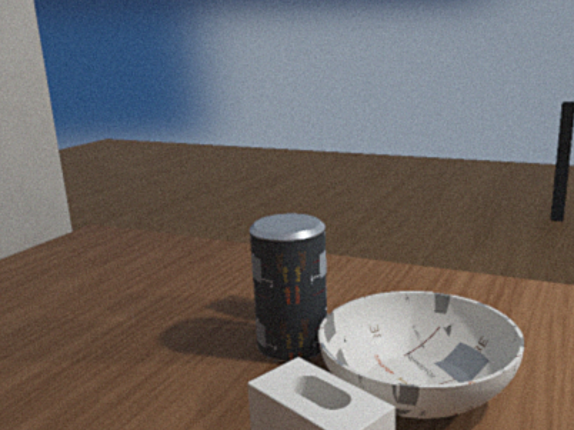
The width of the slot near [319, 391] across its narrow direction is 2.2 cm.
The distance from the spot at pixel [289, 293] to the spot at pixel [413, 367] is 12.3 cm.
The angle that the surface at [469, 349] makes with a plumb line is 47 deg.
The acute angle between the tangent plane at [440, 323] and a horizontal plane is 55 deg.
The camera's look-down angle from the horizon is 16 deg.
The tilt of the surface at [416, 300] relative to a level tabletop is 79 deg.
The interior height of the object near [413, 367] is 4.7 cm.
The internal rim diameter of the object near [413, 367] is 15.3 cm.
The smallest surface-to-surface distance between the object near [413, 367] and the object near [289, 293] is 1.9 cm.
